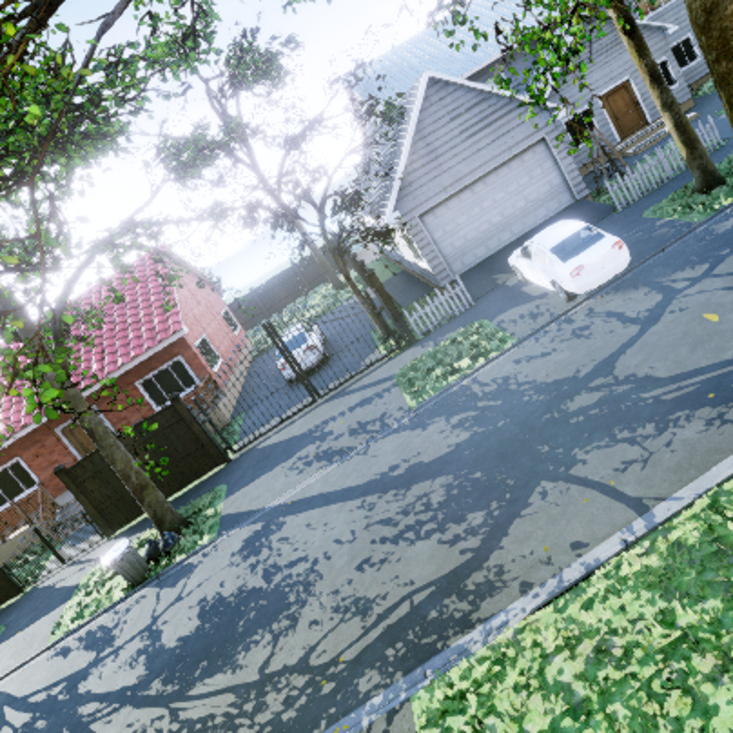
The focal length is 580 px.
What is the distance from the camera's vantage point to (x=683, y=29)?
25.1 metres

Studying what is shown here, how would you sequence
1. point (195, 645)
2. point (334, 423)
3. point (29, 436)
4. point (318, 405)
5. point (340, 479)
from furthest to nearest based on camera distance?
point (29, 436) → point (318, 405) → point (334, 423) → point (340, 479) → point (195, 645)

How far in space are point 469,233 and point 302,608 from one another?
1311 centimetres

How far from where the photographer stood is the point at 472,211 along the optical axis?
18729mm

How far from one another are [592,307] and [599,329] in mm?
1282

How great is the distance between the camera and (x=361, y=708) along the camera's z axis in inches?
291

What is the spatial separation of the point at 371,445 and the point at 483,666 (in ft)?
23.5

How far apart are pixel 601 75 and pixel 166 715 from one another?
25150mm

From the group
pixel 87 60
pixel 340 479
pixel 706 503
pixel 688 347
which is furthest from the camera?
pixel 340 479

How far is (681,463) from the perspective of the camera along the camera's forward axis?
7.46m

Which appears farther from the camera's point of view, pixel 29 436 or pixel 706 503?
pixel 29 436

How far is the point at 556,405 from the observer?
33.9 feet

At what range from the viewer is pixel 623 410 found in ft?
29.8

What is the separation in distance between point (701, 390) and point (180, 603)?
411 inches

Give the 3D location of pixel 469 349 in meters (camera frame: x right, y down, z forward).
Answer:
(2.69, -0.50, 14.92)

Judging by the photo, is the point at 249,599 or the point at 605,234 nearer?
the point at 249,599

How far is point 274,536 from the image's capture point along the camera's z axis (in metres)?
12.5

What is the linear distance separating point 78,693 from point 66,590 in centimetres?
567

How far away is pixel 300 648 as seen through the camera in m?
8.98

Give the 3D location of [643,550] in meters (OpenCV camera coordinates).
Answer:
(3.16, 2.06, 6.68)

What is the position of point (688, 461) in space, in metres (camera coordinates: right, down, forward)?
(4.17, 1.20, 7.41)

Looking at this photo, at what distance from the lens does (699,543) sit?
20.8ft

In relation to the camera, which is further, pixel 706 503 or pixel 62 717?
pixel 62 717
